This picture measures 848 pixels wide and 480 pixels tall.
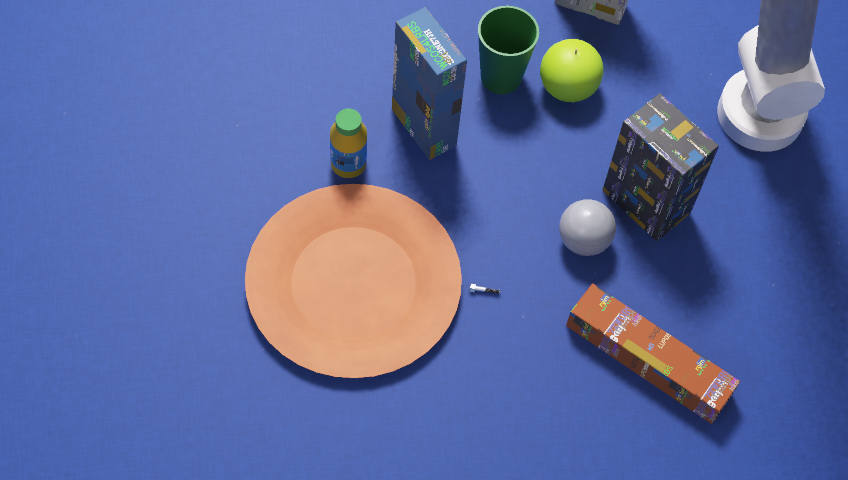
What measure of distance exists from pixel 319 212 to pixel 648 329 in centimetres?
41.1

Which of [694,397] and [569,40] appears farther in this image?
[569,40]

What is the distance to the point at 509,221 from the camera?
1.765 m

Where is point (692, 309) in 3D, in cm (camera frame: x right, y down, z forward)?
(31.5, 8.2, 172.1)

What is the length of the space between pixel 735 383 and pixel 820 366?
126 millimetres

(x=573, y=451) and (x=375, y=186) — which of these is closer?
(x=573, y=451)

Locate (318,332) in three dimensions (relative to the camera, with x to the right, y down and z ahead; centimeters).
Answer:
(-12.1, 10.6, 168.0)

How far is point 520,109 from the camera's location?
1.841m

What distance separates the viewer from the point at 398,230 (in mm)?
1744

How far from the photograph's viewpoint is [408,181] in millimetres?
1785

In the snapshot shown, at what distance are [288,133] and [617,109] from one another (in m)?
0.414

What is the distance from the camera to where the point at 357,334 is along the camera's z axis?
1.683 metres

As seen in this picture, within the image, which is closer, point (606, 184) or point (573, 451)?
point (573, 451)

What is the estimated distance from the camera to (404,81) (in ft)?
5.711

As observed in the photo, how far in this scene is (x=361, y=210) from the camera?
1.752m

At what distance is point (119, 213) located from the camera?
174.7 cm

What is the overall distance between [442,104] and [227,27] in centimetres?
34.6
